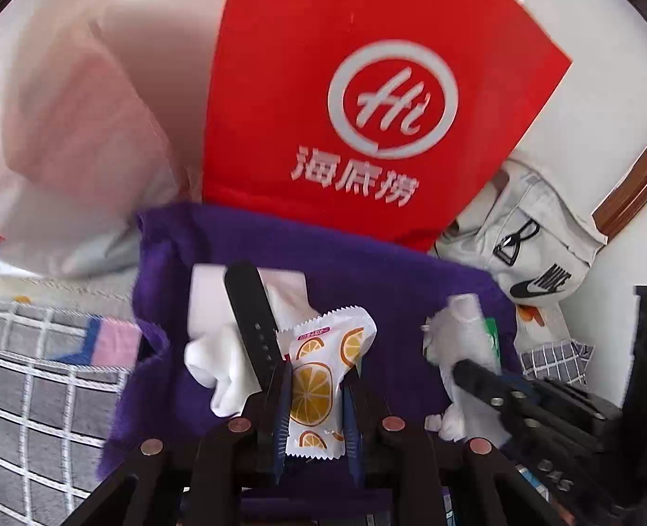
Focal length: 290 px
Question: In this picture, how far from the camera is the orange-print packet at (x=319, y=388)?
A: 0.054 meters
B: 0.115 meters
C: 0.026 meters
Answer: B

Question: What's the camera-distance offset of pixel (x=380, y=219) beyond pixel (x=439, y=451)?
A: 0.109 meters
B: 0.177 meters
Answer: B

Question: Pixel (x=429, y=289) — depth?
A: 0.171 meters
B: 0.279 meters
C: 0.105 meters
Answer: B

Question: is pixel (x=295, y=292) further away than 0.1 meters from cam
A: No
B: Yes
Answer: B

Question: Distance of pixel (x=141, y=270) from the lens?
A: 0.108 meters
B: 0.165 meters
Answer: B

